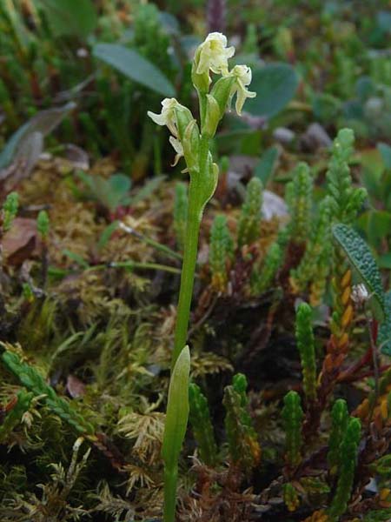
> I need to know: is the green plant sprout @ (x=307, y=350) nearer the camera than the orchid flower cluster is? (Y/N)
N
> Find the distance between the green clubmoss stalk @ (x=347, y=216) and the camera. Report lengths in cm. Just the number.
27.2
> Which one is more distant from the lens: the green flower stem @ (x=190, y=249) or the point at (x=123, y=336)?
point at (x=123, y=336)
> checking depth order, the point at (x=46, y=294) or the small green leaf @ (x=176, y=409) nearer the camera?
small green leaf @ (x=176, y=409)
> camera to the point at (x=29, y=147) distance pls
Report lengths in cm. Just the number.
34.8
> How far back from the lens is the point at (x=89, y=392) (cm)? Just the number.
26.0
